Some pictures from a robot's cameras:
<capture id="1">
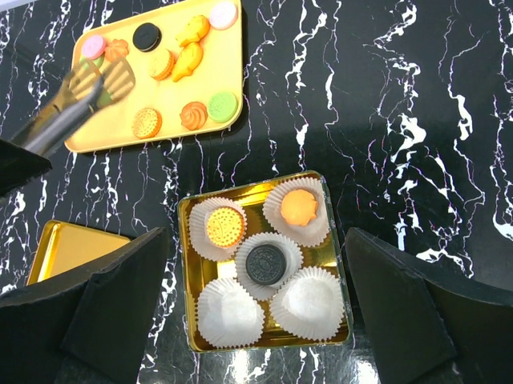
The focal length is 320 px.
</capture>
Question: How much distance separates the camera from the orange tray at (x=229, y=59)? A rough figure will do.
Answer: The distance between the camera and the orange tray at (x=229, y=59) comes out to 44 centimetres.

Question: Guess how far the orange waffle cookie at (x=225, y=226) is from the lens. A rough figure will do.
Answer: From the lens, the orange waffle cookie at (x=225, y=226) is about 38 centimetres away.

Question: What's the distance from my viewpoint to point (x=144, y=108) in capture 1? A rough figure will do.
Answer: The depth of point (x=144, y=108) in capture 1 is 46 centimetres.

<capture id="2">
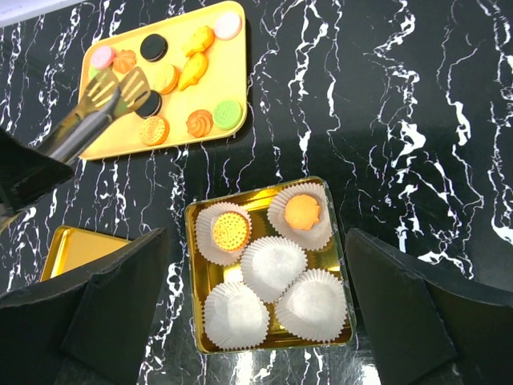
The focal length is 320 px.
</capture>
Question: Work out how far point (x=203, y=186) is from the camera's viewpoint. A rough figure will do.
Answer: The estimated depth of point (x=203, y=186) from the camera is 44 centimetres.

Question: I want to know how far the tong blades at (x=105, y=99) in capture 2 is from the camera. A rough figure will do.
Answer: Along the camera's viewing axis, the tong blades at (x=105, y=99) in capture 2 is 36 centimetres out.

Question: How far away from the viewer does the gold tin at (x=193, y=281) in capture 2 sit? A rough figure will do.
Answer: The gold tin at (x=193, y=281) in capture 2 sits 37 centimetres from the camera.

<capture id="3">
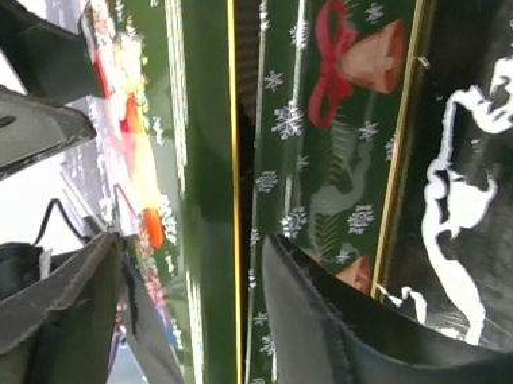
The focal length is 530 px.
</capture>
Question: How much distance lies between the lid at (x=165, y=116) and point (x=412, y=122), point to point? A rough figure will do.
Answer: The real-world distance between the lid at (x=165, y=116) and point (x=412, y=122) is approximately 8 centimetres.

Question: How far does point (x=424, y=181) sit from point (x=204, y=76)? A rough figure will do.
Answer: A straight line from point (x=204, y=76) to point (x=424, y=181) would be 8 centimetres long.

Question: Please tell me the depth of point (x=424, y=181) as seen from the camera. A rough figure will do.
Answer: From the lens, point (x=424, y=181) is about 17 centimetres away.

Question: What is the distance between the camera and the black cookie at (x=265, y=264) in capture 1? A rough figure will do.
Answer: Looking through the camera, the black cookie at (x=265, y=264) in capture 1 is about 36 centimetres away.

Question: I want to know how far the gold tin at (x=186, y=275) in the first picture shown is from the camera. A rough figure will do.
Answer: The image puts the gold tin at (x=186, y=275) in the first picture shown at a depth of 36 centimetres.

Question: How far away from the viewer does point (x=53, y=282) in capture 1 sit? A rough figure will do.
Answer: Point (x=53, y=282) in capture 1 is at a depth of 8 centimetres.

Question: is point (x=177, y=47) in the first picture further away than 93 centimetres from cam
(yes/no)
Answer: No

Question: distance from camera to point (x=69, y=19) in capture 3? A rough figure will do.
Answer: The range from the camera to point (x=69, y=19) in capture 3 is 58 centimetres.

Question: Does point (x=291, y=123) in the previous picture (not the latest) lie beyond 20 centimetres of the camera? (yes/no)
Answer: Yes

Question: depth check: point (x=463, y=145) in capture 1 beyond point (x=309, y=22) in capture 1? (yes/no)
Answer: No

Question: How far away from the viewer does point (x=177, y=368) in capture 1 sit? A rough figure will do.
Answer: Point (x=177, y=368) in capture 1 sits 38 centimetres from the camera.

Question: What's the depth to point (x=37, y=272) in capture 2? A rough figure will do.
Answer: Point (x=37, y=272) in capture 2 sits 50 centimetres from the camera.

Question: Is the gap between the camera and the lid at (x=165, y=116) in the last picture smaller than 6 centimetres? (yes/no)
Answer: No

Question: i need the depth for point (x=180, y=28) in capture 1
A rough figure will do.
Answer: Looking through the camera, point (x=180, y=28) in capture 1 is about 48 centimetres away.

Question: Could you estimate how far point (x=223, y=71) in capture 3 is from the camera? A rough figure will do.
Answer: Point (x=223, y=71) in capture 3 has a depth from the camera of 14 centimetres.

